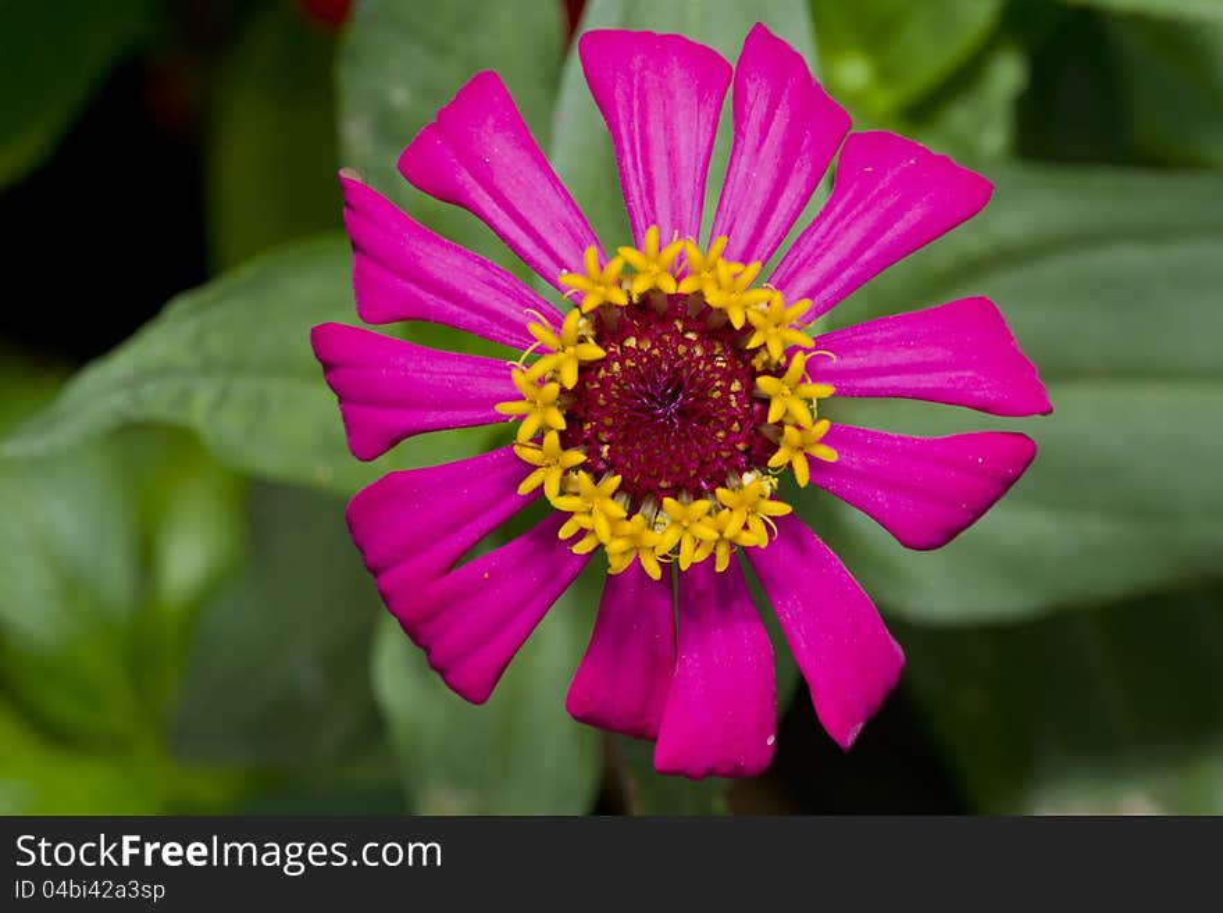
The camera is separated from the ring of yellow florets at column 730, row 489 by 171 millimeters.
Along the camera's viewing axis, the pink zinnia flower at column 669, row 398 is 171 millimeters out.
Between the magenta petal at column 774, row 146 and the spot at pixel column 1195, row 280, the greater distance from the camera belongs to the spot at pixel column 1195, row 280.
